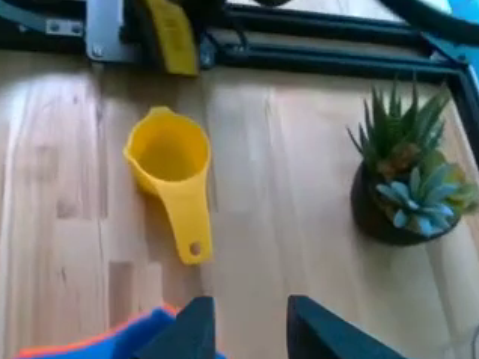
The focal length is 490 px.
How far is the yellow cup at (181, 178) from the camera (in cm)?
43.8
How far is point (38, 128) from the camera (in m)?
0.450
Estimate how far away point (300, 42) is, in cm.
55.6
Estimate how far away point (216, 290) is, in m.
0.424
